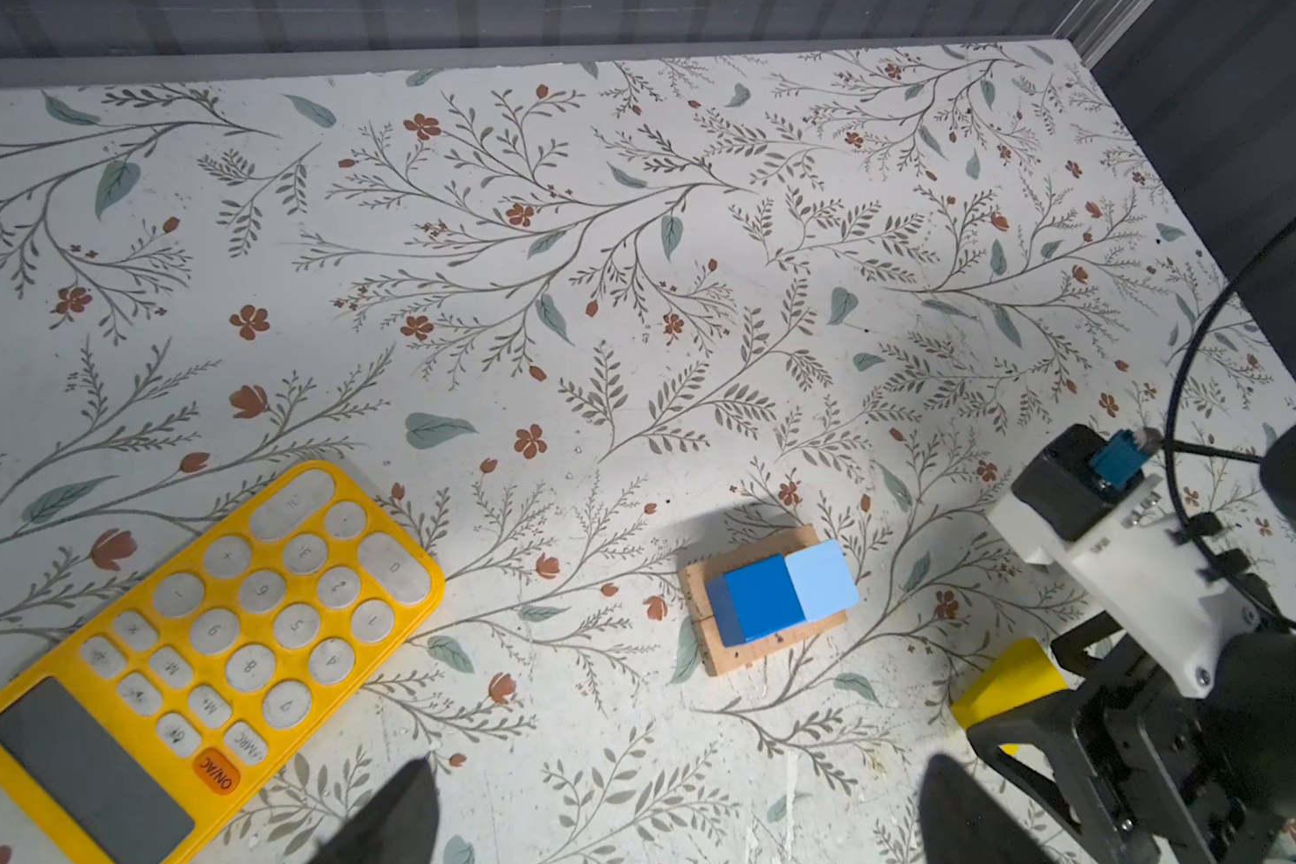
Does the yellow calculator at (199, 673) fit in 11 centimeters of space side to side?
yes

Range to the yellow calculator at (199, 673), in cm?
~22.4 centimeters

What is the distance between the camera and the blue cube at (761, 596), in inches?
~10.3 inches

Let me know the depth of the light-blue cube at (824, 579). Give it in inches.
~10.7 inches

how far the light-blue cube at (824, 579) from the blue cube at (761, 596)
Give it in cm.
~3.3 centimeters

